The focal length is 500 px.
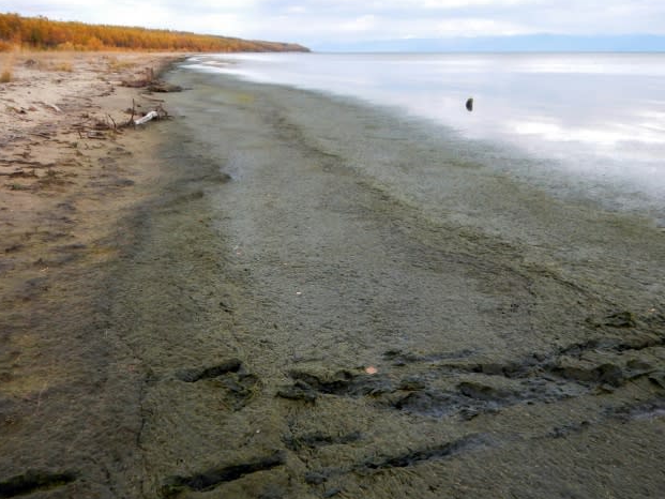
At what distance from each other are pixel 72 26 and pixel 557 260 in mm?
58282

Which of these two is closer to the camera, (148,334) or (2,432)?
(2,432)

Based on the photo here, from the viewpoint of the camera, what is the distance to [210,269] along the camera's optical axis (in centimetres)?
304

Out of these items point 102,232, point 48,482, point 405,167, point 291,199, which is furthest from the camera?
point 405,167

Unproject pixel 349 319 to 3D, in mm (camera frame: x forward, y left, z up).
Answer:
(2503, -85, -350)

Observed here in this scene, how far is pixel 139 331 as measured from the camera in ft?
7.65

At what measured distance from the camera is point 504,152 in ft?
22.8

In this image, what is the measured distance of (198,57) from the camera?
53.8m

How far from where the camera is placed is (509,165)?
19.9 feet

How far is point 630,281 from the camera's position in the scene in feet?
9.44

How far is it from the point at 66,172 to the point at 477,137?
6102 mm

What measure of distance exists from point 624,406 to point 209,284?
207 cm

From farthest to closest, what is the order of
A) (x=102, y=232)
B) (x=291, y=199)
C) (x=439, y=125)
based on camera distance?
(x=439, y=125), (x=291, y=199), (x=102, y=232)

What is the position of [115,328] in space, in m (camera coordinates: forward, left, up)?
(2.34, 1.03, -0.37)

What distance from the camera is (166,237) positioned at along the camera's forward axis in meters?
3.52

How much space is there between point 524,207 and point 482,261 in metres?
1.43

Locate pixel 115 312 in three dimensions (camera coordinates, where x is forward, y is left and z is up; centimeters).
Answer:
(249, 109, -31)

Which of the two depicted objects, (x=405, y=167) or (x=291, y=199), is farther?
(x=405, y=167)

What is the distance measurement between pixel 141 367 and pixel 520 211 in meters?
3.30

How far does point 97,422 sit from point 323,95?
14419 mm

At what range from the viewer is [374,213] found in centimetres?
414

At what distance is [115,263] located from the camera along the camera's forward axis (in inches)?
119

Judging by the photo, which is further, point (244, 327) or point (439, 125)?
point (439, 125)
